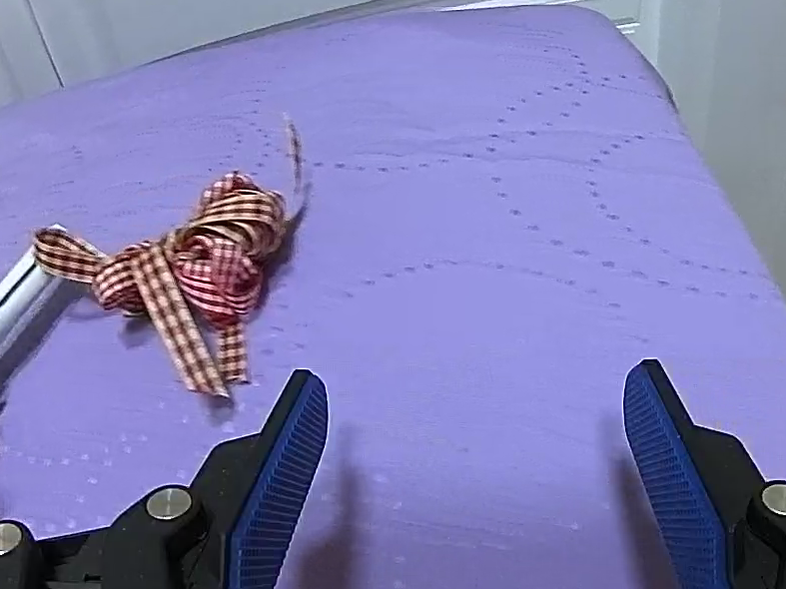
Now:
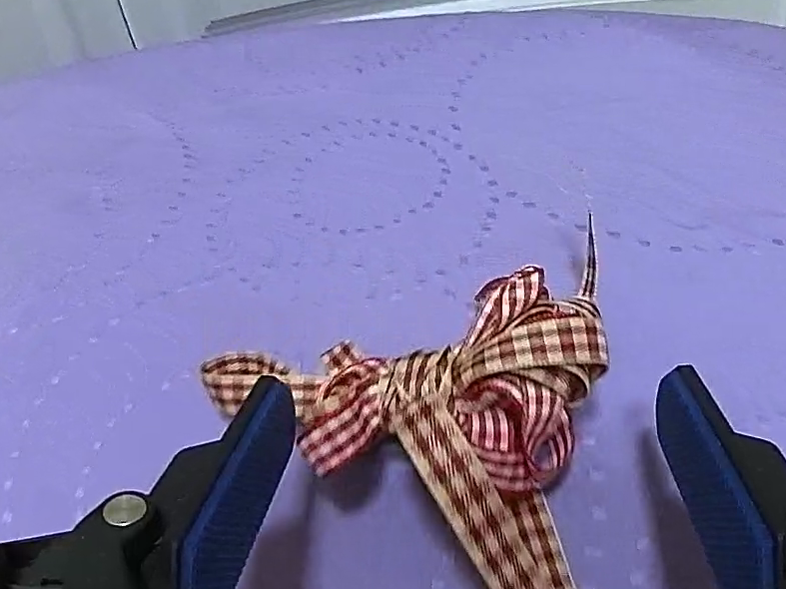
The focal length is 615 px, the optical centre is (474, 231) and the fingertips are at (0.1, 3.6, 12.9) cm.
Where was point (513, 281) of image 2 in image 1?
[222, 186]
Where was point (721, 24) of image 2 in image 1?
[502, 11]
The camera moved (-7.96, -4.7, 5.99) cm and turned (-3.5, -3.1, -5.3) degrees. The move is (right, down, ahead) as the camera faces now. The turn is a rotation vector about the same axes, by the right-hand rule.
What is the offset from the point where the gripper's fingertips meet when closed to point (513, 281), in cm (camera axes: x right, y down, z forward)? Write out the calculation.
Same point in image 1: (222, 186)
Lens distortion: too large to triangulate
Depth ≈ 13.5 cm
Right of the camera = (x − centre x) × depth ÷ focal length = (513 − 474) × 13.5 ÷ 615 = 0.9 cm
Down from the camera = (y − centre y) × depth ÷ focal length = (281 − 231) × 13.5 ÷ 615 = 1.1 cm
Offset = (right, down, depth) − fingertips = (0.9, 1.1, 13.5) − (0.1, 3.6, 12.9) = (0.8, -2.5, 0.6) cm
If I closed now, would that point be between the fingertips? no
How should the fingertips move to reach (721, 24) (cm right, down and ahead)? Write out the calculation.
Same point in image 1: (502, 11)
Lens distortion: too large to triangulate
Depth ≈ 28.9 cm
Right of the camera ≈ 12.9 cm
Down from the camera ≈ -10.8 cm
Offset = (right, down, depth) − fingertips = (12.9, -10.8, 28.9) − (0.1, 3.6, 12.9) = (12.8, -14.4, 16.0) cm
If I closed now, would that point be between the fingertips? no
